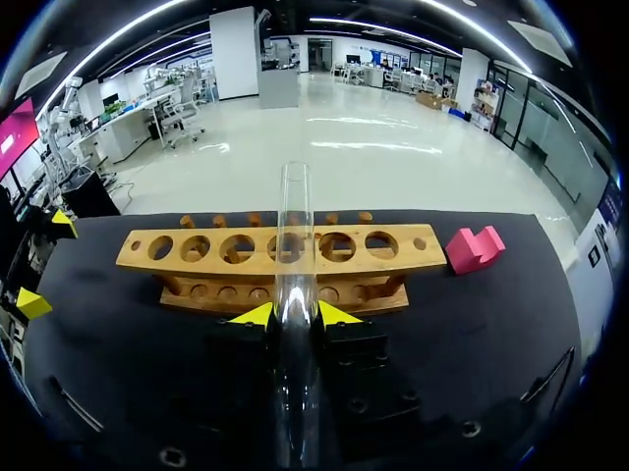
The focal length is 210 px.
Give the depth of point (441,379) relative to the camera. Tell me briefly. -> It's roughly 11.7 centimeters from the lens.
Distance to point (138,218) exceeds distance to point (220,303) by how much? Tell me briefly. -> My estimate is 8.8 centimeters.
Point (457,272) or point (272,132): which one is farther away from the camera? Tell me briefly. -> Point (272,132) is deeper.
What is the direct line distance between point (138,218) and point (272,132)? Tell me briefly. -> It's about 246.4 centimeters.
